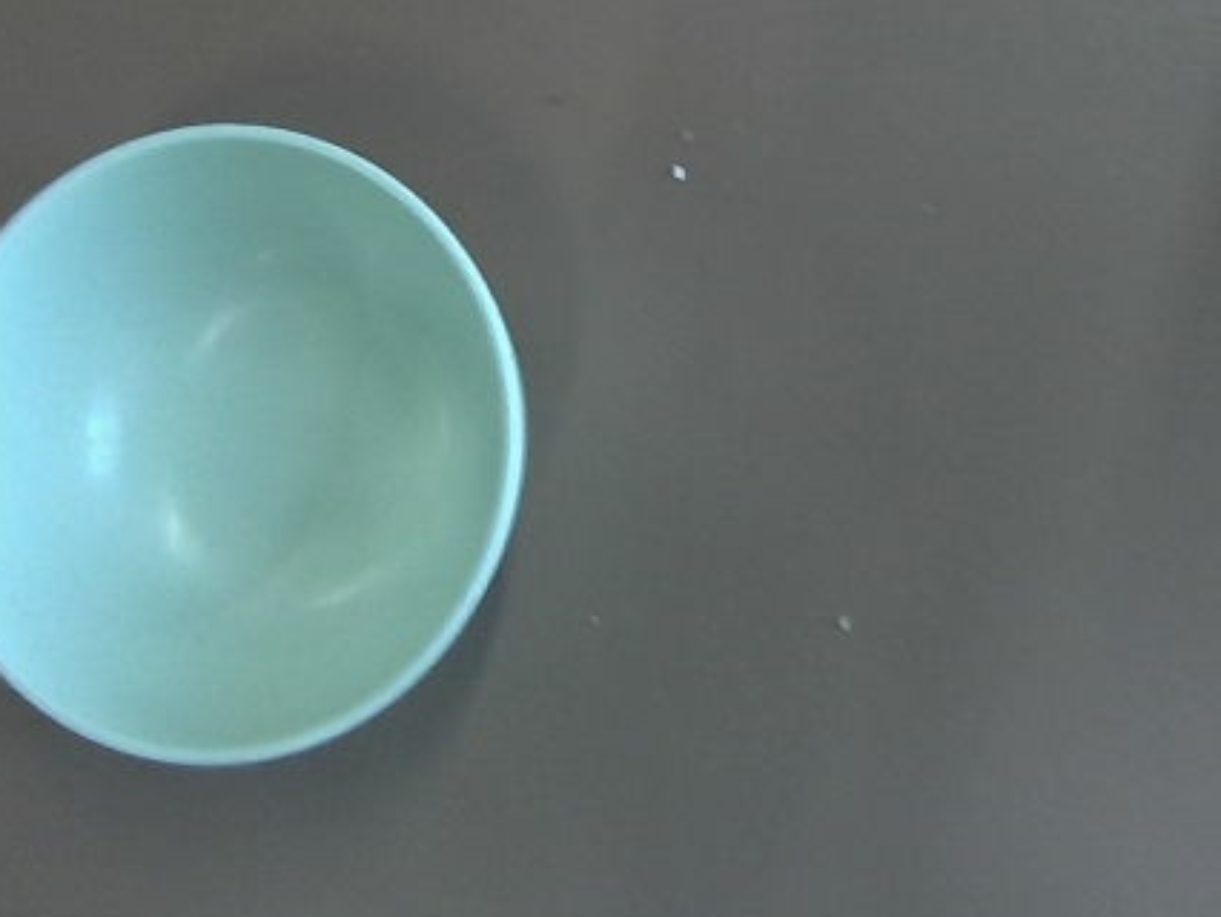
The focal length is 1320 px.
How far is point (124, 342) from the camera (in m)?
0.326
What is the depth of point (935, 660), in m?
0.315
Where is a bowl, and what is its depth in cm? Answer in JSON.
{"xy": [224, 422], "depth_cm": 33.4}
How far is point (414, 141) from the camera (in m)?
0.343
